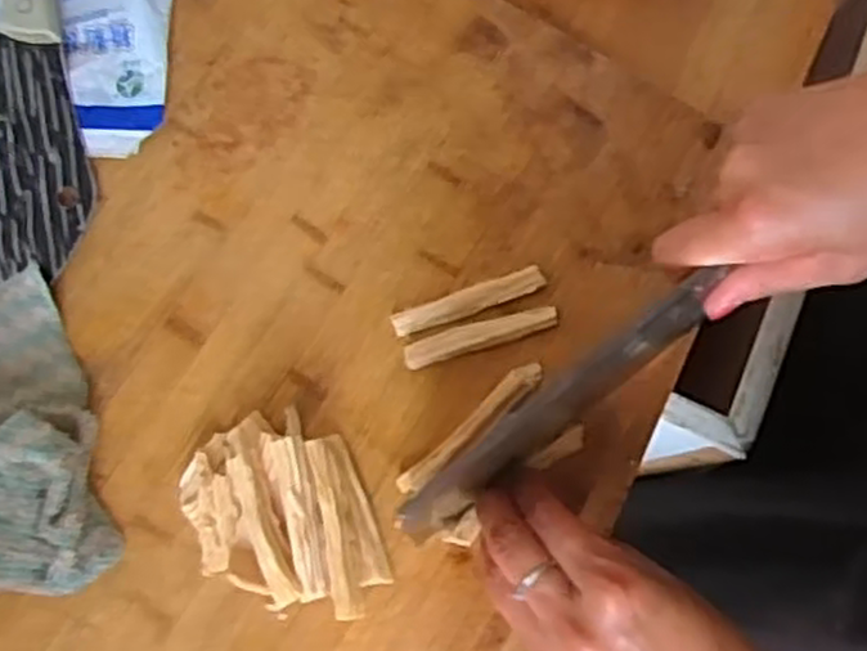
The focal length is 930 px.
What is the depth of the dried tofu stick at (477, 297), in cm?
44.9
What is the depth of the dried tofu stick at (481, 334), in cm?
44.3
